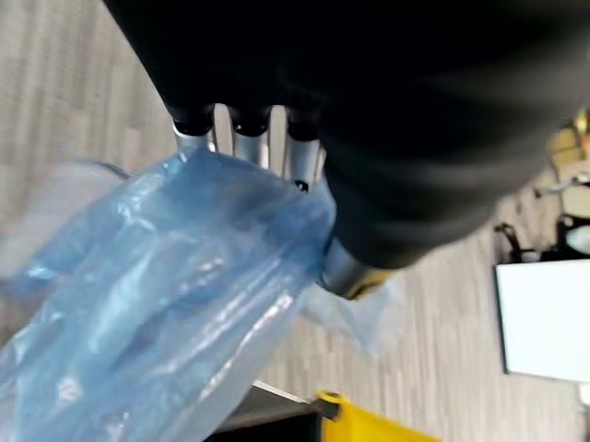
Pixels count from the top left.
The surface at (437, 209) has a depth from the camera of 0.06 metres.
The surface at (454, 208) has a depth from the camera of 0.06 metres.
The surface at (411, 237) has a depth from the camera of 0.07 metres.
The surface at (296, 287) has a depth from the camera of 0.11 metres.
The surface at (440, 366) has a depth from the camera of 1.23 metres.
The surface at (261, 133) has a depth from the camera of 0.13 metres.
